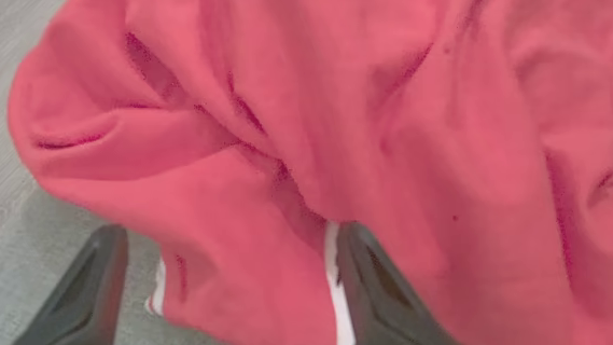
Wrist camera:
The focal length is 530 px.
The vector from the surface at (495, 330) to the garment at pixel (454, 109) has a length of 5.7cm.
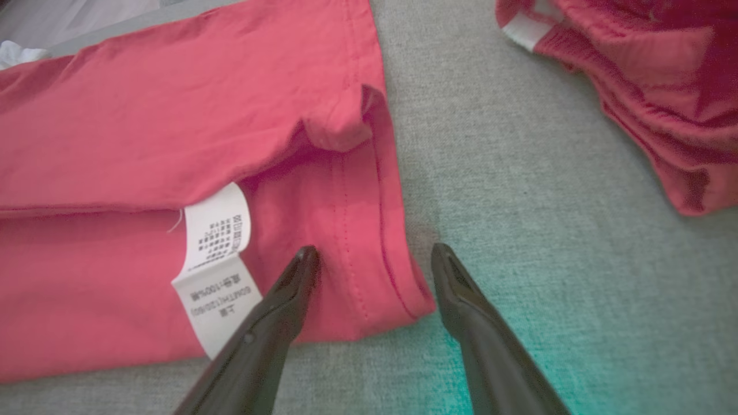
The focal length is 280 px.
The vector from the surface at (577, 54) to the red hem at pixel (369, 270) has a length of 12.4cm.
